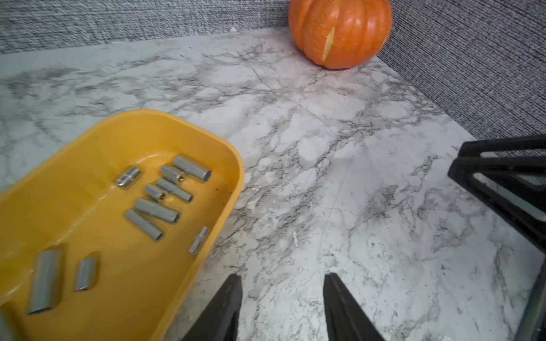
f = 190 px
As seen in the photo, which lies farther from the camera: the spot at <397, 170> or the spot at <136, 304>?
The spot at <397, 170>
Tell me if the spot at <341, 203> is beyond 20 inches from the camera. Answer yes or no.
No
Tell me whether the spot at <332, 185> is closer to the camera than the spot at <440, 139>. Answer yes or no.
Yes
How far is it from the spot at <359, 327> over to the spot at <332, 185> in inches?
About 9.1 inches
Tell me the distance between the spot at <184, 100> and the spot at <397, 170>. (Unit: inches)
About 14.4 inches
Quick sanity check: the spot at <184, 100> more than 20 inches out from the camera? Answer yes or no.
No
